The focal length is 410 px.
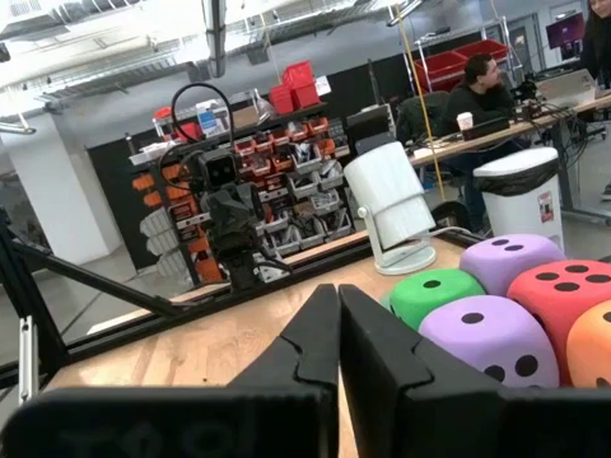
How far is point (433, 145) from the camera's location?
7.950ft

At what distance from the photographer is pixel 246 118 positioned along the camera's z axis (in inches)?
101.12

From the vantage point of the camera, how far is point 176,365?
590mm

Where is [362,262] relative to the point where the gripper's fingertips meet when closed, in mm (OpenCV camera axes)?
(97, 44, 664)

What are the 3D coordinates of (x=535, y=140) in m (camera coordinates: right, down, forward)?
(1.438, -0.554, 2.610)

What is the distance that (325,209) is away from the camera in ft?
8.019

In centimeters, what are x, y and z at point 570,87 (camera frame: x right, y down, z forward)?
(154.4, -82.6, 242.7)

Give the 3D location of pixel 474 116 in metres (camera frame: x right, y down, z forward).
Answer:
(1.017, -0.680, 2.515)

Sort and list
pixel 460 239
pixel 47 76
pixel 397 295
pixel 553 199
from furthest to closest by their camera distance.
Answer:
pixel 47 76
pixel 553 199
pixel 460 239
pixel 397 295

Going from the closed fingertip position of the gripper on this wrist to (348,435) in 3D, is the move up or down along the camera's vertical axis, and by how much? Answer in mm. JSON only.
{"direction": "down", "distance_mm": 162}

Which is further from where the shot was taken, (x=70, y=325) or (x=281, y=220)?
(x=70, y=325)

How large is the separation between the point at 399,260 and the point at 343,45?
4600mm

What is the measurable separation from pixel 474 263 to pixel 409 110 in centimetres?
262.5

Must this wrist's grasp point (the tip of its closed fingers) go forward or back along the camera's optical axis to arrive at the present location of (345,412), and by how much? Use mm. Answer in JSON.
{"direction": "forward", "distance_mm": 283}

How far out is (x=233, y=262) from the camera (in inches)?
29.74

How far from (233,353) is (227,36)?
15.584ft

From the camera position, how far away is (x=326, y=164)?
96.63 inches

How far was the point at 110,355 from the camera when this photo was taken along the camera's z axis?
70.2 cm

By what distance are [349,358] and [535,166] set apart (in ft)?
7.566

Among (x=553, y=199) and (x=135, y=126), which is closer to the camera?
(x=553, y=199)

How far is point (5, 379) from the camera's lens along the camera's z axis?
0.700 metres

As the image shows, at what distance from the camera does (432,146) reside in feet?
7.849

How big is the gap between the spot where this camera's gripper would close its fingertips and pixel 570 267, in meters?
0.329

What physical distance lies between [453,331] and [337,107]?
4280mm

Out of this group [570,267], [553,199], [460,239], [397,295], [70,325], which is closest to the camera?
[570,267]

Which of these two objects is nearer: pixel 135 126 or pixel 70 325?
pixel 70 325

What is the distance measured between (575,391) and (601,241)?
9.001ft
